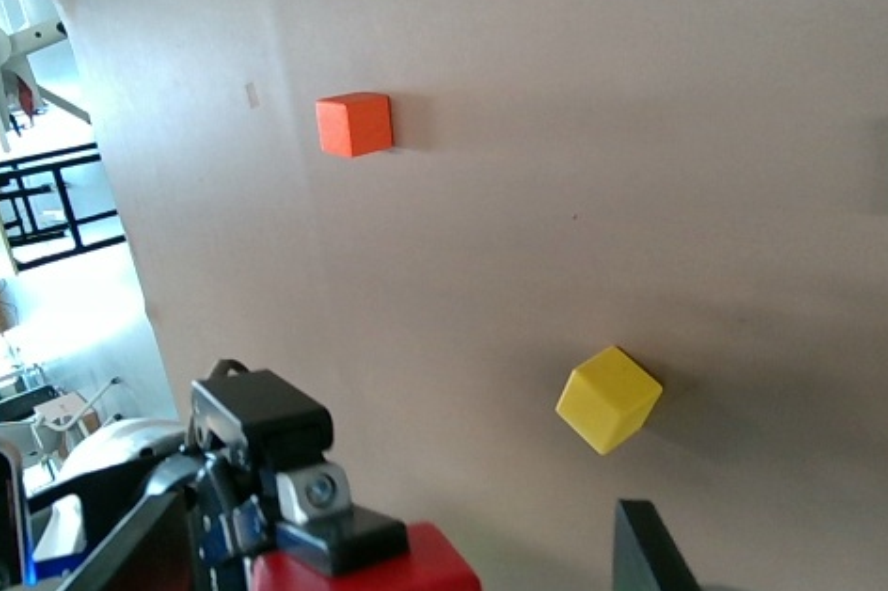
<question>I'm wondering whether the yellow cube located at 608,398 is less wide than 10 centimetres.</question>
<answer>yes</answer>
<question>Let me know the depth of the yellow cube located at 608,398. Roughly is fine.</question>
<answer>51 centimetres</answer>
